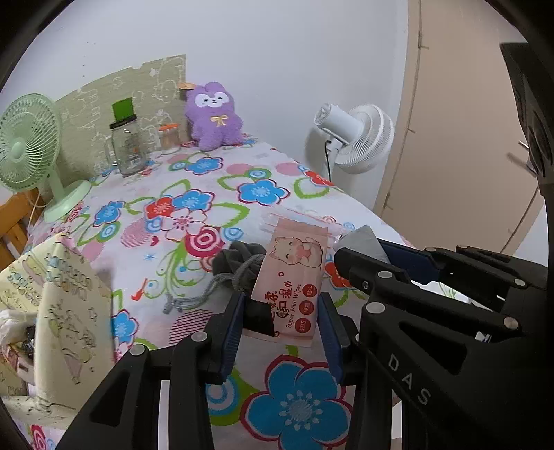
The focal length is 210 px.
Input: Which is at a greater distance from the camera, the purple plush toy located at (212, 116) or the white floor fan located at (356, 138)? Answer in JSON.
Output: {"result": "white floor fan"}
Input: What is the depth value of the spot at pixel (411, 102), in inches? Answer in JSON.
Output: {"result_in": 30.1}
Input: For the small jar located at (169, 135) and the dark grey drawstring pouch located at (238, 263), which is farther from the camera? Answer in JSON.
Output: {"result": "small jar"}
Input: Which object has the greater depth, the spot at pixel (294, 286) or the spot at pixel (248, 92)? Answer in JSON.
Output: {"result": "spot at pixel (248, 92)"}
